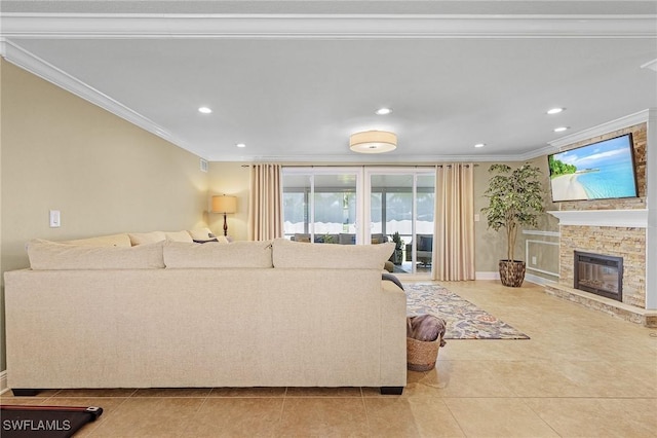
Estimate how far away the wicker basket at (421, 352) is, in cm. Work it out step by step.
Opposite edges: (406, 346), (440, 346)
True size ≈ 24.5 cm
Size in pixels = 440 - 406 = 34 px
Focal length ≈ 300 px
Depth = focal length * true size / size in pixels = 300 * 24.5 / 34 = 216.2 cm
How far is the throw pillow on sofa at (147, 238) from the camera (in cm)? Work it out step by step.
Opposite edges: (130, 239), (165, 236)
True size ≈ 37.1 cm
Size in pixels = sqrt((165 - 130)^2 + (239 - 236)^2) = 35 px
Depth = focal length * true size / size in pixels = 300 * 37.1 / 35 = 318.0 cm
